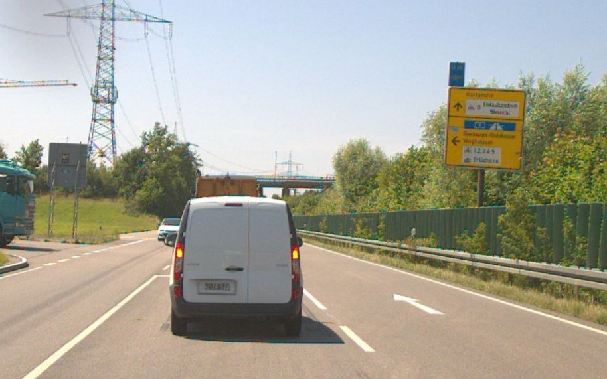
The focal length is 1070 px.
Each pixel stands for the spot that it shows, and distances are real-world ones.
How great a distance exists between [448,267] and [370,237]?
17.7 m

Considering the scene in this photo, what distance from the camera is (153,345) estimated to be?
1280 centimetres

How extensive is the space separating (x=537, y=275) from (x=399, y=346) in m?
10.6

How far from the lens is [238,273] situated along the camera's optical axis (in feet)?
44.7

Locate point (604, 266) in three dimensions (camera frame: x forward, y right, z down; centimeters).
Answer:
(2003, 551, 135)

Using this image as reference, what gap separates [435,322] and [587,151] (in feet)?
51.7

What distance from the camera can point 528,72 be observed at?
36270mm

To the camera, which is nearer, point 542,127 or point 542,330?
point 542,330

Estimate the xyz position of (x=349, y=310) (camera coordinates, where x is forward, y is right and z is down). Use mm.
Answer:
(18532, 790, 1985)

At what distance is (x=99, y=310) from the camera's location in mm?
17430

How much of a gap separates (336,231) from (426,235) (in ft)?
95.7

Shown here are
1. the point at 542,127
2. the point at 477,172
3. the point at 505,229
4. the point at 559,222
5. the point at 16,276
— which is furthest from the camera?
the point at 477,172

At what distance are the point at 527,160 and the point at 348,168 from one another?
42.5 meters

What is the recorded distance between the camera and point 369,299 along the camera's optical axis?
2081cm

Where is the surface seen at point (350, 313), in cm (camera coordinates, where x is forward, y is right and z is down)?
(1777, 77, 196)

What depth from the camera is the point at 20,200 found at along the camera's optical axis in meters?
44.8

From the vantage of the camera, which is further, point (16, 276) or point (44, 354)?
point (16, 276)

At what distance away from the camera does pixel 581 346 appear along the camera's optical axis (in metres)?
13.8

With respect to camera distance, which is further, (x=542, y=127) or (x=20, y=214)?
(x=20, y=214)

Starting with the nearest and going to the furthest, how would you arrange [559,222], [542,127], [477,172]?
[559,222] → [542,127] → [477,172]

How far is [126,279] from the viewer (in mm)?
26161

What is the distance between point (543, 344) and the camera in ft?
45.4

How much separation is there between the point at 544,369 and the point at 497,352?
1303mm
